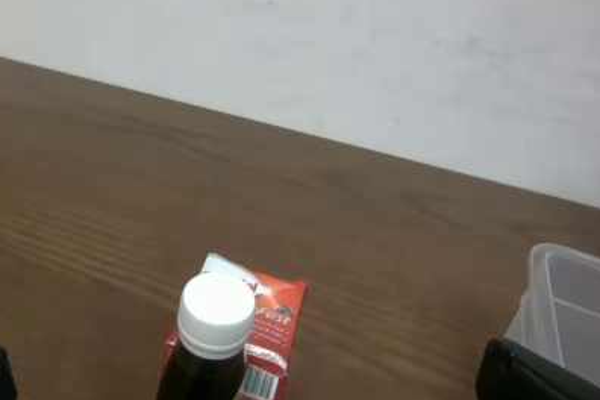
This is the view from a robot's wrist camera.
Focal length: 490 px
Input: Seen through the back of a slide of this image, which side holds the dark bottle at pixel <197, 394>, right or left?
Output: Right
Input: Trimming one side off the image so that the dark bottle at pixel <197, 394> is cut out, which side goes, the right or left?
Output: Left
